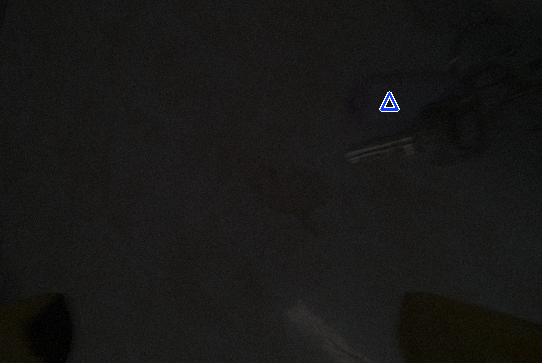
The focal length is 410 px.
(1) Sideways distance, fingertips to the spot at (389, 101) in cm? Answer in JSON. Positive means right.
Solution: {"right_cm": 6.5}
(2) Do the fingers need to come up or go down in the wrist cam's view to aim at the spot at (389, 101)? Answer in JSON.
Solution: {"answer": "up"}
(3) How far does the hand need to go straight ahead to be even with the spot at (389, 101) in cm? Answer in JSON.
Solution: {"answer_cm": 9.6}
